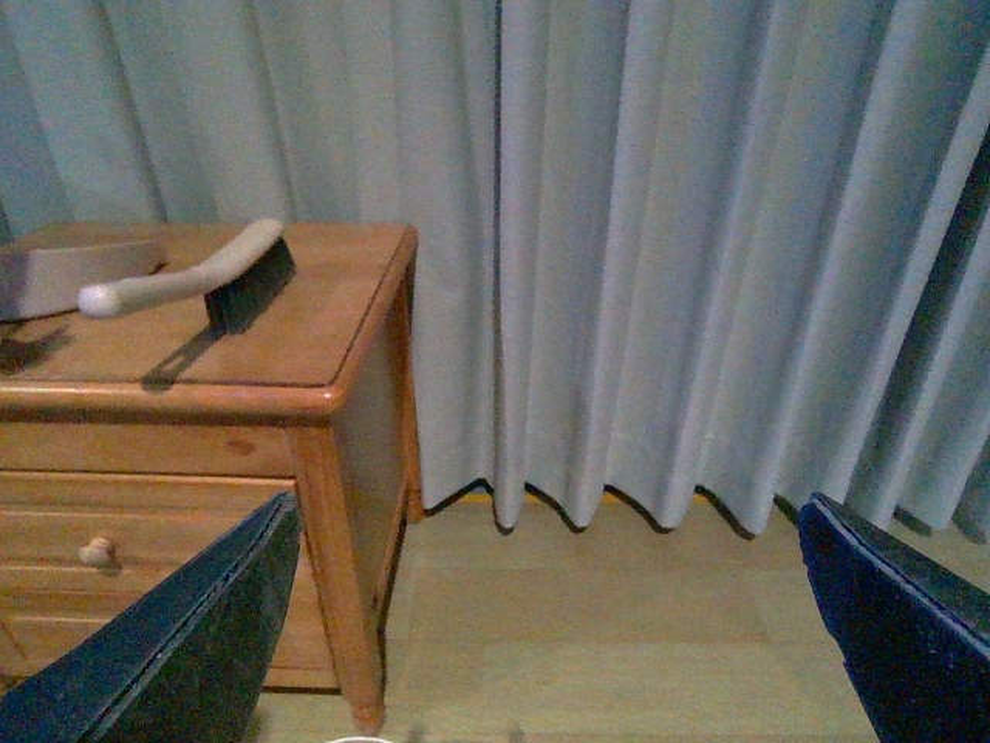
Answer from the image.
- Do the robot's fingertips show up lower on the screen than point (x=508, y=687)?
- no
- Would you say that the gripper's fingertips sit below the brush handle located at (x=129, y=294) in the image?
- yes
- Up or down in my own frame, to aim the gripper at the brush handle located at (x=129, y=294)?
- down
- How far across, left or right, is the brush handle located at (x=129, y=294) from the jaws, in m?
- 0.25 m to the left
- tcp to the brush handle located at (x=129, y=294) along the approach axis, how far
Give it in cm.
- 30 cm
